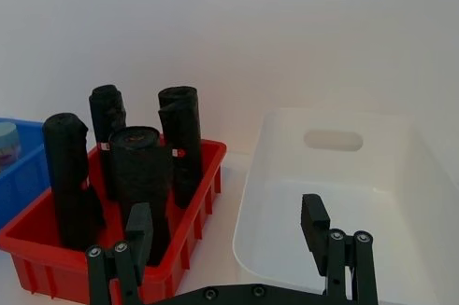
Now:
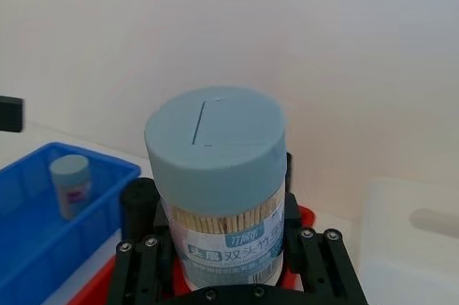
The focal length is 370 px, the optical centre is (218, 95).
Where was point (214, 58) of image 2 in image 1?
[131, 23]
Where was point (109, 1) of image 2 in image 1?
out of view
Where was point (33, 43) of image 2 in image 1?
out of view
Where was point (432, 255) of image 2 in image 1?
[324, 167]
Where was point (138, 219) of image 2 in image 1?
[62, 143]
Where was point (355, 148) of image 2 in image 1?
[259, 90]
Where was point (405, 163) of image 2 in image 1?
[299, 98]
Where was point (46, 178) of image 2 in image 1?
out of view
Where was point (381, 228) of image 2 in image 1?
[283, 151]
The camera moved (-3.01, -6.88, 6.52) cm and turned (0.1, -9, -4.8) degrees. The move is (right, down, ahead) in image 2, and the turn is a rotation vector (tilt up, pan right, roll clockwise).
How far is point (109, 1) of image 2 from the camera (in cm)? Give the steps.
Same point in image 1: out of view, so can't triangulate
Depth by eye ≈ 58.7 cm
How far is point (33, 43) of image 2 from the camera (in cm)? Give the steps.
Same point in image 1: out of view, so can't triangulate
Depth by eye ≈ 70.1 cm
